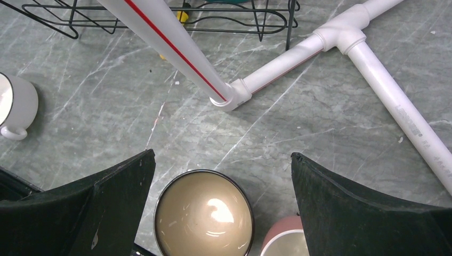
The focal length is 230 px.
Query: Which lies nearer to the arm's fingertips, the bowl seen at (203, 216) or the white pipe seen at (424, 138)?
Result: The bowl is the closer one.
